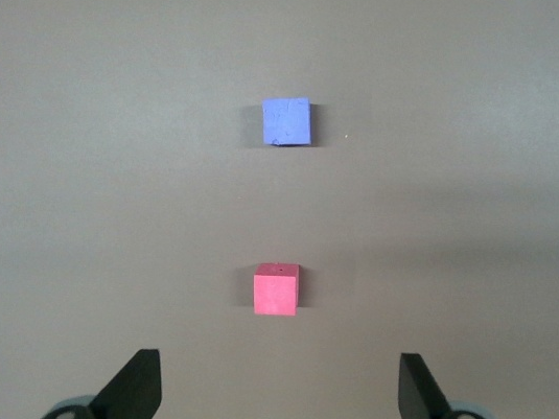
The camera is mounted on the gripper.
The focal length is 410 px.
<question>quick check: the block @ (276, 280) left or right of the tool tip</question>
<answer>left</answer>
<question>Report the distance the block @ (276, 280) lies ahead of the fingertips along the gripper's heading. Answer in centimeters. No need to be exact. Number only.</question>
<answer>41</answer>
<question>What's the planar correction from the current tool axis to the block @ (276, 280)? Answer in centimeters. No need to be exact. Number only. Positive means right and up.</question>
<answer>(-3, -6)</answer>
